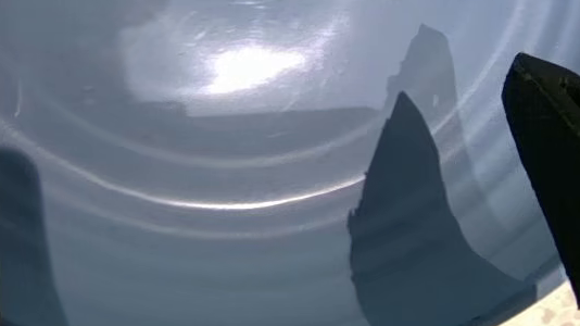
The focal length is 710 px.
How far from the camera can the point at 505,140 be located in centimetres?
13.9

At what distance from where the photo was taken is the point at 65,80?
0.125 meters

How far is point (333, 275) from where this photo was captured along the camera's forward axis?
0.127 meters

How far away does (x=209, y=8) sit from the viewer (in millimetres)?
134

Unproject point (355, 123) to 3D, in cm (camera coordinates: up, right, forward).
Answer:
(0.8, 1.2, 13.9)

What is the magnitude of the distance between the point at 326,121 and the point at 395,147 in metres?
0.014

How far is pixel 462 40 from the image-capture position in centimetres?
14.4

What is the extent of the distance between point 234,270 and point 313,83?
0.131ft

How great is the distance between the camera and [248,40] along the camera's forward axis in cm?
13.6

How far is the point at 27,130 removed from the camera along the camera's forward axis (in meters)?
0.121

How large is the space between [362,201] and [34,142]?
0.061 m

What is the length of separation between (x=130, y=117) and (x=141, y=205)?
1.7 centimetres

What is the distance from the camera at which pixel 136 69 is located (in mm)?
129

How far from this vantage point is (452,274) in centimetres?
12.9

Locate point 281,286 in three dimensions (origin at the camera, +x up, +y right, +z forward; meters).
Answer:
(-0.021, -0.002, 0.124)

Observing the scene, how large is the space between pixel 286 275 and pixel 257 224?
10 mm

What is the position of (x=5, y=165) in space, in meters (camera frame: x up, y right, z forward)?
(-0.001, -0.051, 0.118)
